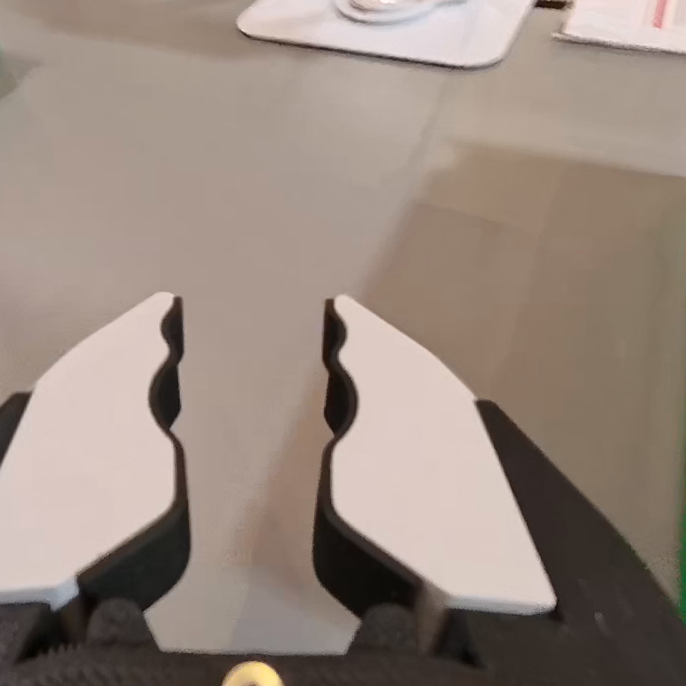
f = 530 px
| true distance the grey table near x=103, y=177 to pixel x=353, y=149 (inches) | 6.6 |
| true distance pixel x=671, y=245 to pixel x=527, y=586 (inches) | 11.1 |
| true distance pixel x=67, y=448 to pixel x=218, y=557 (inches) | 5.4 |
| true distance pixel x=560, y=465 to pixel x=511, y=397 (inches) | 1.3 |
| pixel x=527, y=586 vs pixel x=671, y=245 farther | pixel x=671, y=245 |
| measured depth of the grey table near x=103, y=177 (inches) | 13.1 |
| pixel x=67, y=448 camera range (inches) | 3.0 |
